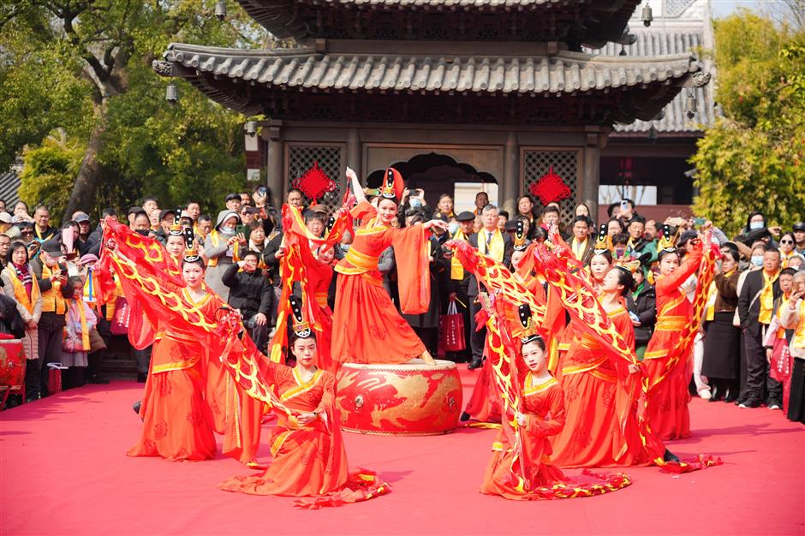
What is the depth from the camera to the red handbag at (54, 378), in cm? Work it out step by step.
Edges: (54, 363), (54, 394)
Physical size across the line of sight ≈ 31.3 cm
Size in pixels = 394 − 363 = 31 px
Focal length ≈ 1030 px
Distance from the camera = focal length × physical size / size in pixels = 1030 × 31.3 / 31 = 1040.0 cm
